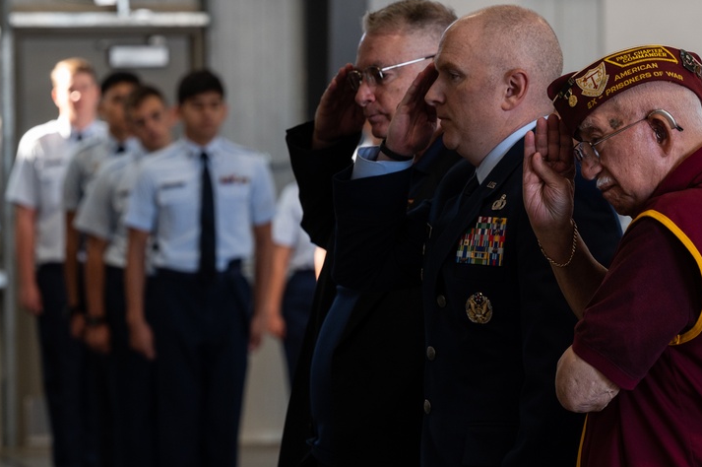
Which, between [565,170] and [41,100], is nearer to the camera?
[565,170]

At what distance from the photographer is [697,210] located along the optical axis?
3067mm

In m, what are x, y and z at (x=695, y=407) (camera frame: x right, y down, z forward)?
(0.46, 0.23, 3.08)

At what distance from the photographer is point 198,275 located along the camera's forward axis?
9815mm

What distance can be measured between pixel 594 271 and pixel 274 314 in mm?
8435

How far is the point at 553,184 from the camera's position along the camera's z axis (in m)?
3.50

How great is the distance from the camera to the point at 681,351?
308 centimetres

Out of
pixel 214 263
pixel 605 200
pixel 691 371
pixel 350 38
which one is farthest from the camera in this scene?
pixel 350 38

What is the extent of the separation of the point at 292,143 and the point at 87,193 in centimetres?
656

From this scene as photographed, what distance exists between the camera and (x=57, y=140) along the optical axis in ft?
44.3

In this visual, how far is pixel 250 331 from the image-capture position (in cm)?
1001

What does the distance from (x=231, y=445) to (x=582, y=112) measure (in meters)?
6.49

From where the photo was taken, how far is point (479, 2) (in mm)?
15721

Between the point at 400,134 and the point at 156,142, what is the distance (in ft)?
21.9

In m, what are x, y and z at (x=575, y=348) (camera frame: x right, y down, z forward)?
(0.30, 0.15, 3.15)

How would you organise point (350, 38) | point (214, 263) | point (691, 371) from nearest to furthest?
point (691, 371)
point (214, 263)
point (350, 38)

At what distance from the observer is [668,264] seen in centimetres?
303

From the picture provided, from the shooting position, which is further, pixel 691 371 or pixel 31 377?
pixel 31 377

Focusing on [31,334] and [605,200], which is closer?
[605,200]

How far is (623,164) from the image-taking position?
10.8 feet

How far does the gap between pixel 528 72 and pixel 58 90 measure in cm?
983

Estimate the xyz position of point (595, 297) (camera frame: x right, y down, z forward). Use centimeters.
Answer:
(33, 9, 315)

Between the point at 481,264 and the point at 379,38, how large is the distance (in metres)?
1.19
